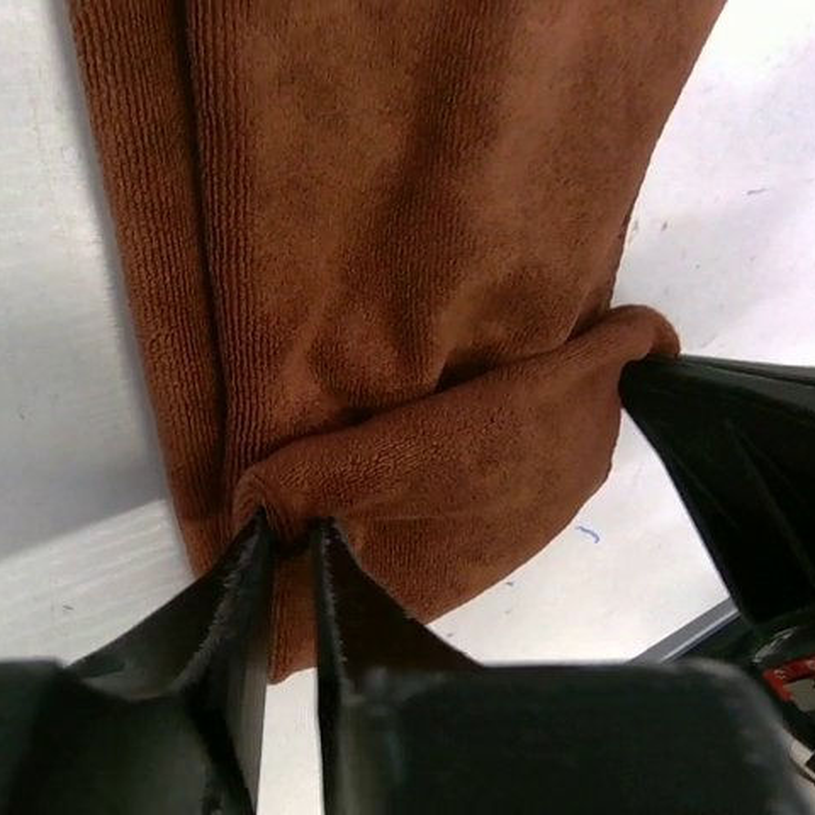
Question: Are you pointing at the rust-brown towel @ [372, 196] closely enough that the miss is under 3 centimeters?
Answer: nope

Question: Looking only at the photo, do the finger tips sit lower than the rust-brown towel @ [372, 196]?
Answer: yep

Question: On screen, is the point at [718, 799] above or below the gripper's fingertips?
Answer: below

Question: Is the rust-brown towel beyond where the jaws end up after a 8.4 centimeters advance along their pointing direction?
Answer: nope

